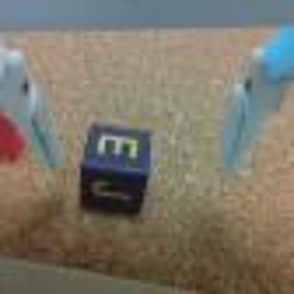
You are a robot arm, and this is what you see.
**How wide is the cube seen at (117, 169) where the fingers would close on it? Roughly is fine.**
Just about 3 centimetres.

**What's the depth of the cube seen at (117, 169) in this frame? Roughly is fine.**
Somewhere near 19 centimetres.

